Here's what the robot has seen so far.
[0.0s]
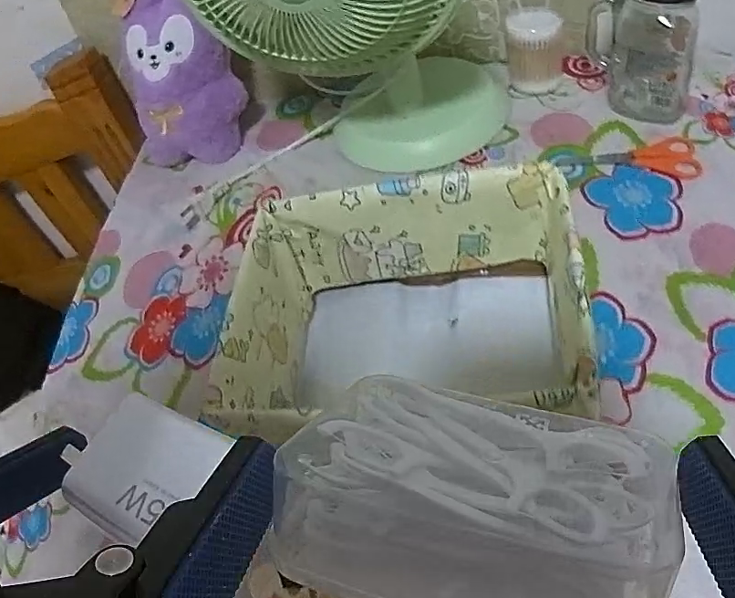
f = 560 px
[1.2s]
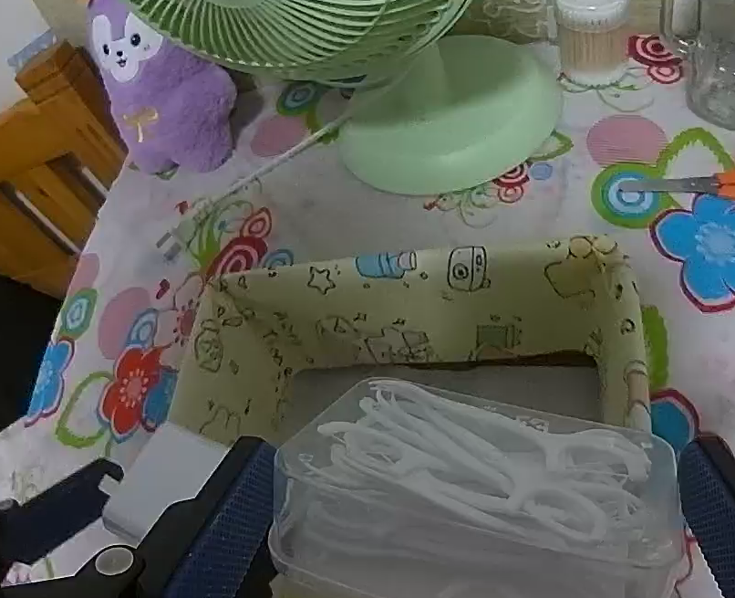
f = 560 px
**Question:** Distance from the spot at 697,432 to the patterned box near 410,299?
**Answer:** Straight line: 0.158 meters.

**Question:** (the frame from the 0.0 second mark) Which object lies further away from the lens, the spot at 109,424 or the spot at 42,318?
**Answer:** Farther: the spot at 42,318

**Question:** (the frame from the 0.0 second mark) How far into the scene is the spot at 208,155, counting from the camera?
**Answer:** I'd say 0.573 meters.

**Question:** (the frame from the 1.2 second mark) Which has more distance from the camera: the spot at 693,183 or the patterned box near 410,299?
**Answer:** The spot at 693,183, it's more distant.

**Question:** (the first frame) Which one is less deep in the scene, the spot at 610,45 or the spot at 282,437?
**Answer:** Pretty sure it's the spot at 282,437.

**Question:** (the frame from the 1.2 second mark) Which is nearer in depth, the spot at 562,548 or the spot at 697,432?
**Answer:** That would be the spot at 562,548.

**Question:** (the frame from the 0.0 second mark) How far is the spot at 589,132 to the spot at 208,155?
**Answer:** I'd say 0.387 meters.

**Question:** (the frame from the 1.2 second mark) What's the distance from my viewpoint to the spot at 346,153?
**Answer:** It's roughly 0.421 meters from the lens.

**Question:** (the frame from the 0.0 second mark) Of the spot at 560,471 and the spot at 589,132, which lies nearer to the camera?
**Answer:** Closer: the spot at 560,471

